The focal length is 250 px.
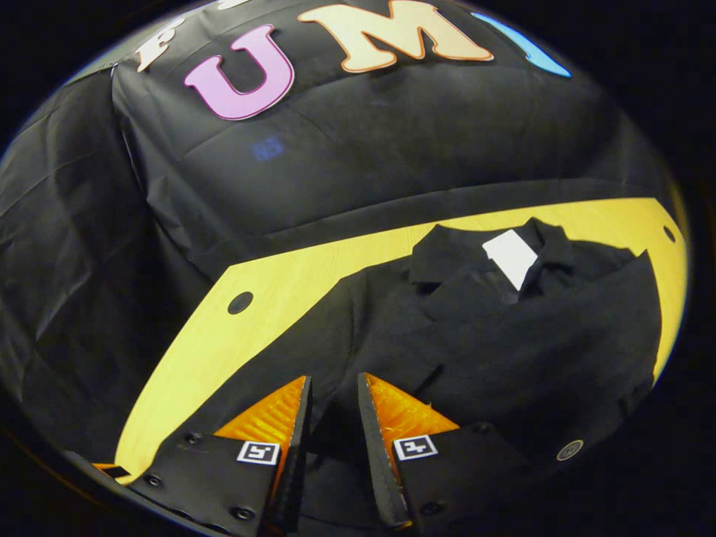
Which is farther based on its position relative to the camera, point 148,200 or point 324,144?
point 148,200

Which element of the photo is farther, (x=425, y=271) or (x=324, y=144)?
(x=324, y=144)

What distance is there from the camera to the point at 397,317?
0.732 feet

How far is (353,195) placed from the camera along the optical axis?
1.773 feet

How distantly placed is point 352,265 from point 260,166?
0.388 meters

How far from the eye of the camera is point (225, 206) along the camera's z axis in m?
0.584

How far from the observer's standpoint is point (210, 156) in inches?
19.35

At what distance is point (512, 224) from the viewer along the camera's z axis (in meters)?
0.309

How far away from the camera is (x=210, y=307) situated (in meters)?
0.381

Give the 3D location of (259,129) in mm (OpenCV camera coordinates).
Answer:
(-208, -371, 448)

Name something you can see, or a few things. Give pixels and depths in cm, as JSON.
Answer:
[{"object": "garment", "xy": [374, 329], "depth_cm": 21.7}]

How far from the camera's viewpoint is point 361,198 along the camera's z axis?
54.4 centimetres

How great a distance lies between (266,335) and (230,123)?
0.554m

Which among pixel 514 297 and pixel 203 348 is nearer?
pixel 514 297

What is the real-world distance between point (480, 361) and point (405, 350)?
6.2cm

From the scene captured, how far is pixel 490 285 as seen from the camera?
214 millimetres

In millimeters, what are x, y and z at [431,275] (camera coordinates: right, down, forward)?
(77, 7, 249)

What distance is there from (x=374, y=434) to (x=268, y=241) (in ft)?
2.103
